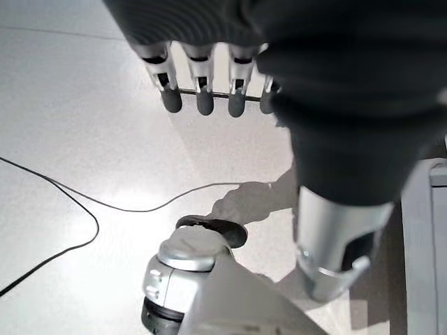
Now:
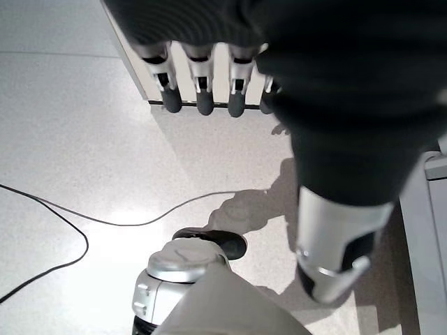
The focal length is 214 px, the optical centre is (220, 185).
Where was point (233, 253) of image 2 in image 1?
[234, 242]
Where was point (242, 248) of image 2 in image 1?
[243, 238]
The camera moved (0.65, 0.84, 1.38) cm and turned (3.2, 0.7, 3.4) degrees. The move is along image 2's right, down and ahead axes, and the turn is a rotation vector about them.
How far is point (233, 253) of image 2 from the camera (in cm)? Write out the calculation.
In image 1: (234, 242)
Lens distortion: small
Corrected for the turn = (234, 242) rotated by (-3.2, -0.7, -3.4) degrees = (235, 254)
Shift in x = 235 - 233 = 2 px, too small to triangulate
Depth by eye ≈ 55.4 cm
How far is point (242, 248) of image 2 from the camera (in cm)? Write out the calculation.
In image 1: (243, 238)
Lens distortion: small
Corrected for the turn = (243, 238) rotated by (-3.2, -0.7, -3.4) degrees = (244, 249)
Shift in x = 244 - 242 = 2 px, too small to triangulate
Depth by eye ≈ 57.0 cm
